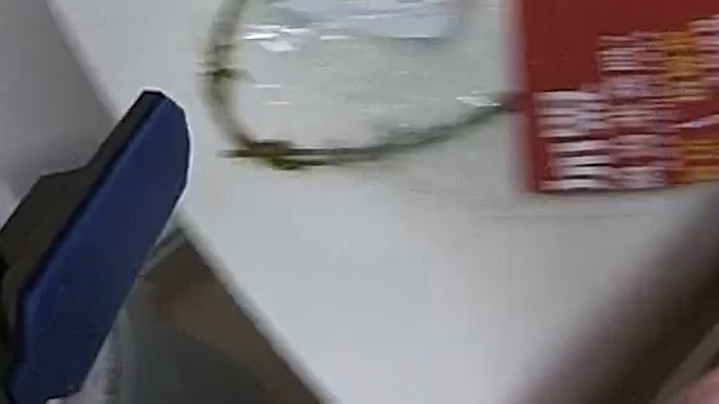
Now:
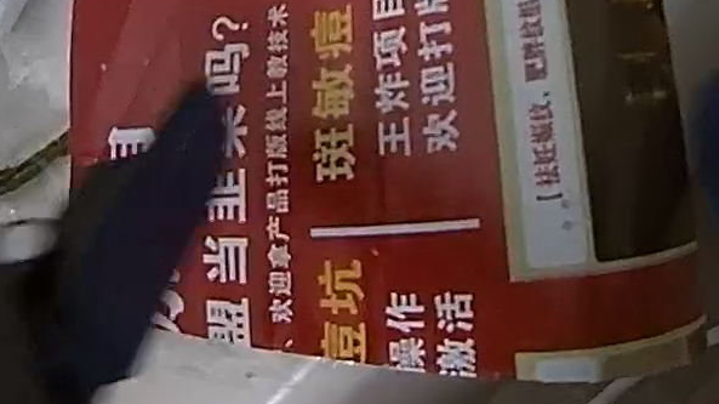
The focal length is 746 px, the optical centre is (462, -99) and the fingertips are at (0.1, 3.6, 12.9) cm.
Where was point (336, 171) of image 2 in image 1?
[692, 98]
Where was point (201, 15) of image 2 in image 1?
[601, 35]
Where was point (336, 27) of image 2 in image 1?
[679, 37]
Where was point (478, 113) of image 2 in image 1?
out of view
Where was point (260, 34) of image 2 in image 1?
[640, 42]
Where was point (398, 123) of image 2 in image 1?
out of view
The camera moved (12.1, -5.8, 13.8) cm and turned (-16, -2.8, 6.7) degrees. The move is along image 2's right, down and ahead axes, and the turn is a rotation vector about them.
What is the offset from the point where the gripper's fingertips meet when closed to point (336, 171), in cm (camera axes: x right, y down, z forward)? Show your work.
Match in image 1: (692, 98)
Lens distortion: too large to triangulate
Depth by eye ≈ 12.1 cm
Right of the camera ≈ -2.2 cm
Down from the camera ≈ 4.6 cm
Offset = (right, down, depth) - fingertips = (-2.2, 4.6, 12.1) - (0.1, 3.6, 12.9) = (-2.3, 1.0, -0.8) cm
Between the fingers? maybe
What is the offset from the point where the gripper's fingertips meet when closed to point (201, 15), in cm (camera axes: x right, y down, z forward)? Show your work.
Match in image 1: (601, 35)
Lens distortion: large, but it mostly cancels out here
With the camera's turn undone = (601, 35) rotated by (16, 2.8, -6.7) degrees = (641, -194)
Parallax in x = 641 - 201 = 440 px
Pixels from centre = 641 - 462 = 179 px
Depth = (focal length · move right - pixels from centre · move ahead) / parallax = (746 · 12.1 - 179 · 13.8) / 440 = (9026.6 - 2470.2) / 440 = 6556.4 / 440 = 14.9 cm
Right of the camera ≈ -5.5 cm
Down from the camera ≈ 2.4 cm
Offset = (right, down, depth) - fingertips = (-5.5, 2.4, 14.9) - (0.1, 3.6, 12.9) = (-5.6, -1.2, 2.0) cm
Between the fingers? no
